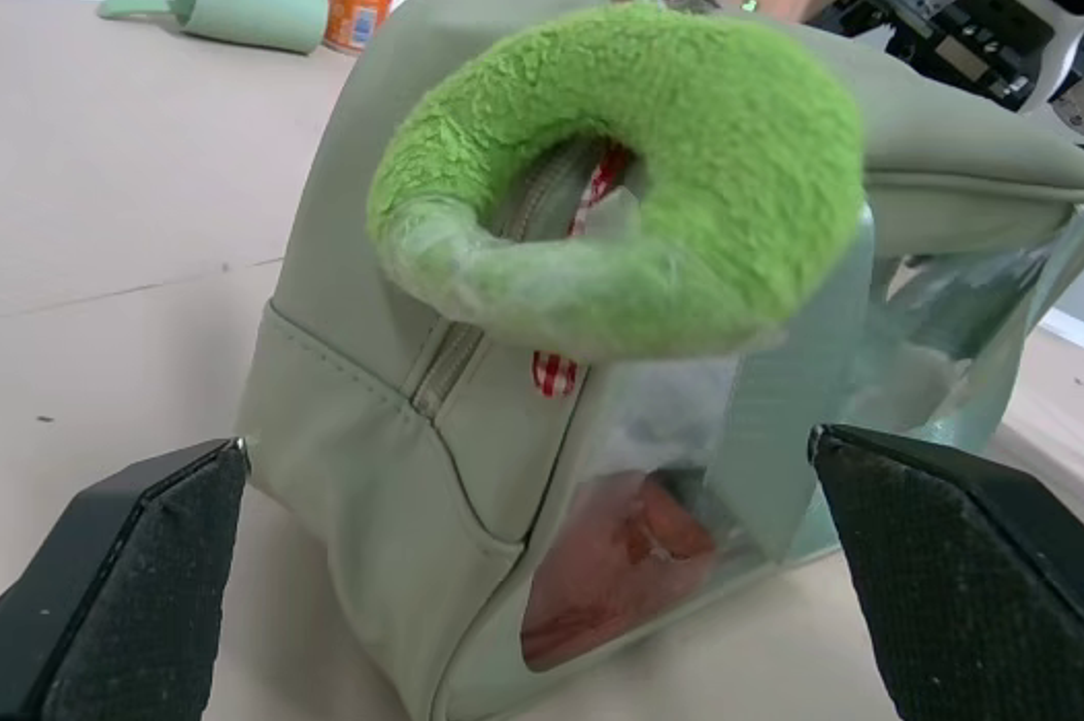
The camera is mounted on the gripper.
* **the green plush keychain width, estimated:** 6.9 cm
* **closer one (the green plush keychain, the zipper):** the green plush keychain
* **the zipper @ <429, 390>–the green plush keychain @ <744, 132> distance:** 7.2 cm
